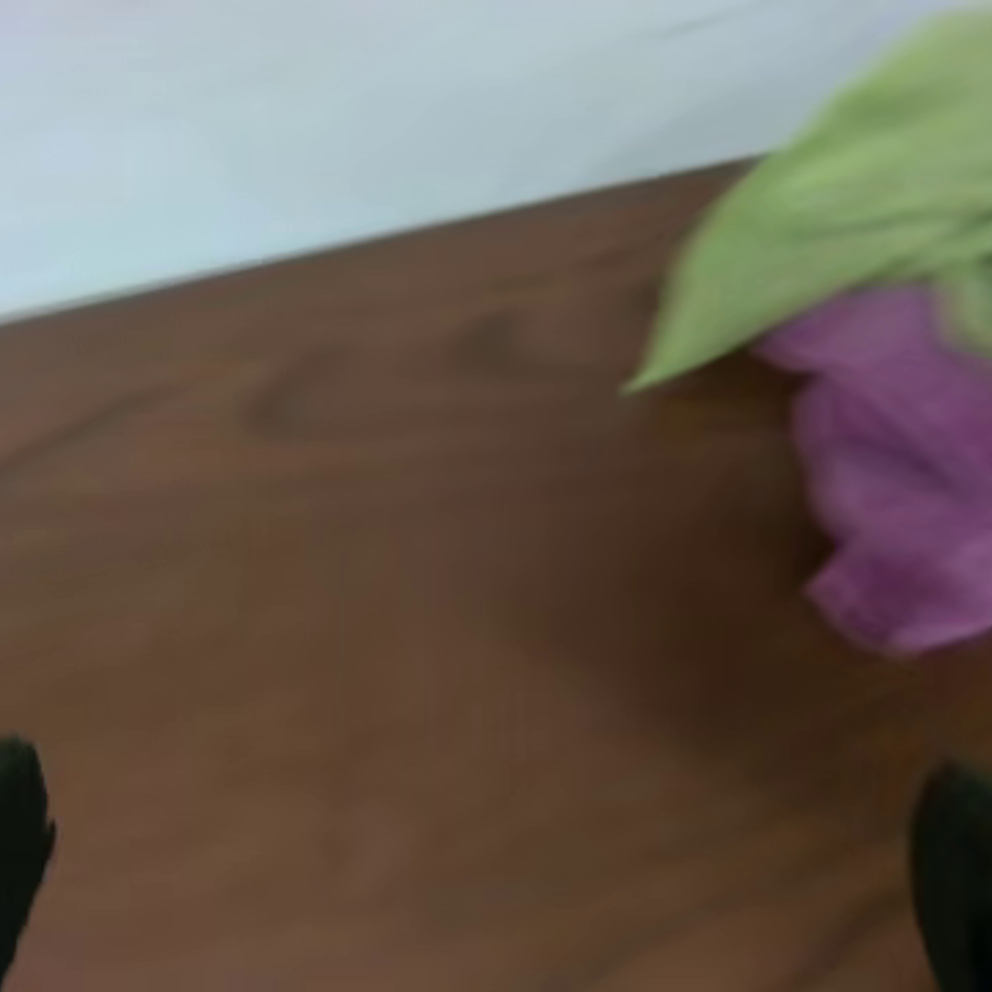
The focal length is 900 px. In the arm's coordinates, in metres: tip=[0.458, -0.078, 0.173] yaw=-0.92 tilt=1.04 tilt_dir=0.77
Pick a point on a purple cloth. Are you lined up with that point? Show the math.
Purple cloth: pixel (968, 478)
Where the gripper would land if lowered vertically: below the image
Gap right in the image ≈ 0.120 m
Gap up in the image ≈ 0.129 m
Image right, in the arm's axes = (cos(yaw), sin(yaw)) = (cos(-0.92), sin(-0.92)) = (0.606, -0.796)
Image up, in the arm's axes = (-sin(yaw), cos(yaw)) = (0.796, 0.606)
Move = gap right · image right + gap up · image up = 0.120 · (0.606, -0.796) + 0.129 · (0.796, 0.606) = (0.175, -0.017) m
Target = tip + move = (0.458, -0.078) + (0.175, -0.017) = (0.633, -0.095) m
Length of the move = √(0.175² + (-0.017)²) = 0.176 m
Lined up (within 0.02 m)? 0.176 ≥ 0.02, so no
